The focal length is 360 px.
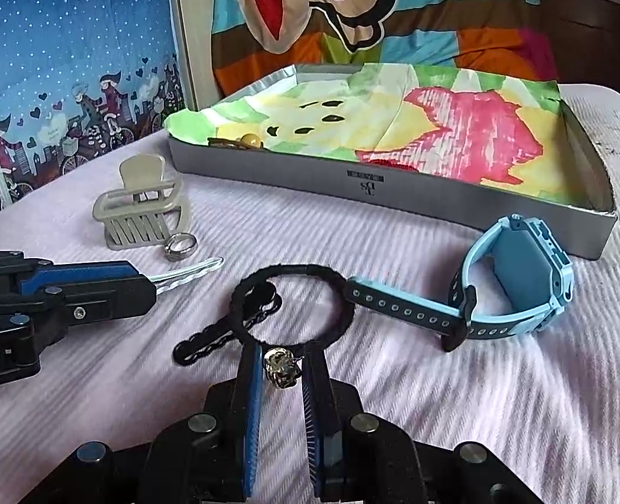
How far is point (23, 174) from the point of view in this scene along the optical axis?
655 mm

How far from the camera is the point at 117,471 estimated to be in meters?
0.06

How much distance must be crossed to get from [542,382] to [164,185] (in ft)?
0.77

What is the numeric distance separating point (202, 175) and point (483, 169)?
0.23 meters

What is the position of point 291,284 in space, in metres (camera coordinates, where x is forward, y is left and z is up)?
(0.177, 0.009, -0.016)

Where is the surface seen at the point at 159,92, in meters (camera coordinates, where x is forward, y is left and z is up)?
(1.023, 0.478, 0.525)

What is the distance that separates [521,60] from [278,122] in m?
1.14

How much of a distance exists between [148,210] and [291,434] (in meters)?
0.15

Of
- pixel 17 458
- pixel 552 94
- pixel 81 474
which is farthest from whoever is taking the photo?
pixel 552 94

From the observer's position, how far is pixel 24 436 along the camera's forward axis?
10.1 cm

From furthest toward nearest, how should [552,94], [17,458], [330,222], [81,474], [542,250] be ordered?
[552,94] → [330,222] → [542,250] → [17,458] → [81,474]

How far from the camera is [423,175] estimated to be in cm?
19.9

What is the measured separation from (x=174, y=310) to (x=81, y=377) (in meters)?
0.06

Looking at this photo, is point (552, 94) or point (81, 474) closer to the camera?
point (81, 474)

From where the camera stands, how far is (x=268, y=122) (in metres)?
0.36

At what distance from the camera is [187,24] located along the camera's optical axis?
3.667 feet

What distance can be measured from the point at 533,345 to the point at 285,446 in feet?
0.38

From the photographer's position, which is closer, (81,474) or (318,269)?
(81,474)

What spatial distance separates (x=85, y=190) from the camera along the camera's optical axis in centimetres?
25.3

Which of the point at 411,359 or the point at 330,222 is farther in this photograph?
the point at 330,222

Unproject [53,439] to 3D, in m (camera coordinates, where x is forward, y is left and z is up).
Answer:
(0.105, 0.103, -0.077)

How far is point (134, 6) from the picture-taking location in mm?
821

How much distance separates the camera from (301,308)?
166mm
